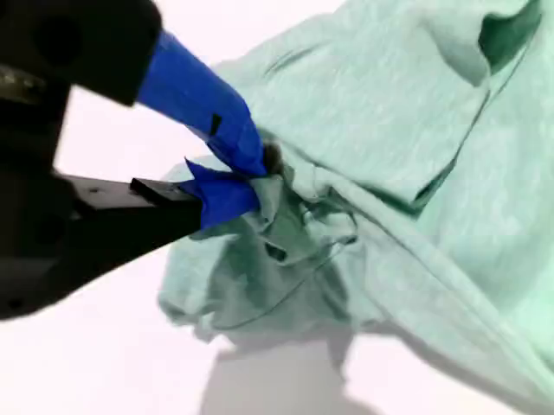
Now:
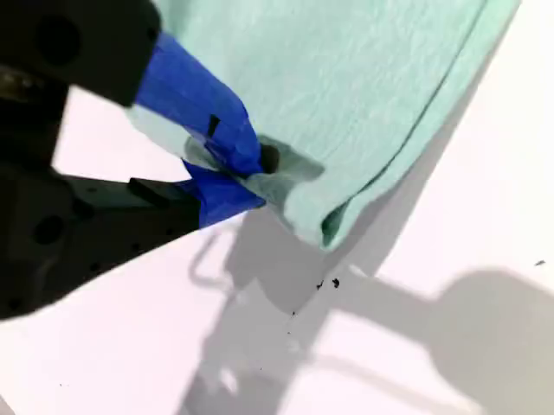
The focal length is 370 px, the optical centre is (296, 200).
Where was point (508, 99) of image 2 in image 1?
out of view
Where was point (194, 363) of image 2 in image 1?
out of view
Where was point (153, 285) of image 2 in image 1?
out of view
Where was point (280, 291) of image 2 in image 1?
out of view
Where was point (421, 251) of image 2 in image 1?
out of view
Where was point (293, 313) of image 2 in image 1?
out of view
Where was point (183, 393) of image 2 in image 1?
out of view
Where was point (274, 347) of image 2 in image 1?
out of view
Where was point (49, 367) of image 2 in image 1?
out of view
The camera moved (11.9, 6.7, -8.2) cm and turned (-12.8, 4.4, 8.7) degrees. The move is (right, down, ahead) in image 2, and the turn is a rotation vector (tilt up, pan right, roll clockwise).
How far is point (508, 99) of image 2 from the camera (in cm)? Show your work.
Same point in image 1: out of view, so can't triangulate
Depth by eye ≈ 9.6 cm
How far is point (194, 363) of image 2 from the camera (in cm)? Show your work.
Same point in image 1: out of view, so can't triangulate
Depth by eye ≈ 17.2 cm
